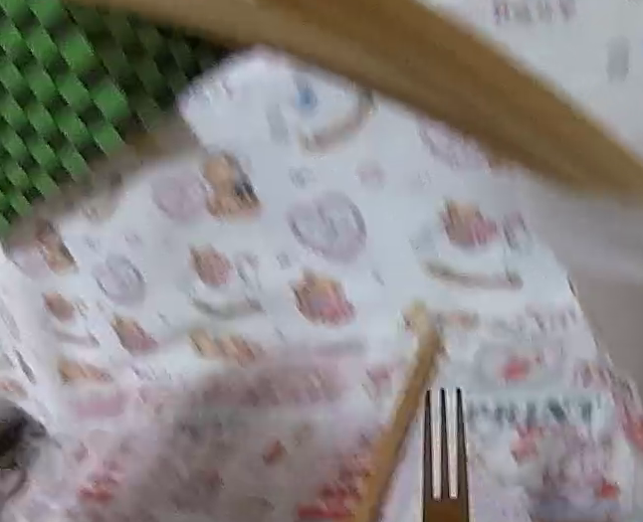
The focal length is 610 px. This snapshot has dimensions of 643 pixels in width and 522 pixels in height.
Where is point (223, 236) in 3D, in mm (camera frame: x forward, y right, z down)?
(291, -47, -13)

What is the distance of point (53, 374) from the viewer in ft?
1.34

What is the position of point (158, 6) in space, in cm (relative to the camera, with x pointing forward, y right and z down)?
(9.8, -3.0, -4.6)

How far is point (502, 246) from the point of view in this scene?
0.795ft

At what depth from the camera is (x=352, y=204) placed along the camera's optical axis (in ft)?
0.84

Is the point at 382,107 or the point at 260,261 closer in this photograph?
the point at 382,107

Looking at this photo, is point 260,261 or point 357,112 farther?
point 260,261

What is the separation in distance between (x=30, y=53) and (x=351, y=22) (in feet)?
0.66

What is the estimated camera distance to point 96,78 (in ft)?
0.76

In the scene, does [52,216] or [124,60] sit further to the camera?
[52,216]

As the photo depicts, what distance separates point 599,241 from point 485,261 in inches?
5.43

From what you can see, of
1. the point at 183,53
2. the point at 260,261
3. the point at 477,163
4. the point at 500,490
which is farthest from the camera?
the point at 260,261

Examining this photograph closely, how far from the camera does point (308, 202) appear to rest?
265 millimetres

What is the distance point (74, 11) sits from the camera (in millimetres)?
215

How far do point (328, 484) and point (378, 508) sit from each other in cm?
3.0

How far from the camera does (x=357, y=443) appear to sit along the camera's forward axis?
23.8cm

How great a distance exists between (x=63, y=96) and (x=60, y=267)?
0.441ft

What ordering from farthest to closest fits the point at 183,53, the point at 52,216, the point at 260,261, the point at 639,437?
the point at 52,216 > the point at 260,261 > the point at 183,53 > the point at 639,437

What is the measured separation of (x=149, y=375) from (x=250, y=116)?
20.0 centimetres

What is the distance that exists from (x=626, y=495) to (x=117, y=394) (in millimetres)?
336

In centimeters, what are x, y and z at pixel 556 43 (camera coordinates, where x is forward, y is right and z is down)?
(18.7, 7.3, -7.8)

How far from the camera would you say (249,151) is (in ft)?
0.85

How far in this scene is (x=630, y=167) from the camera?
0.334 feet
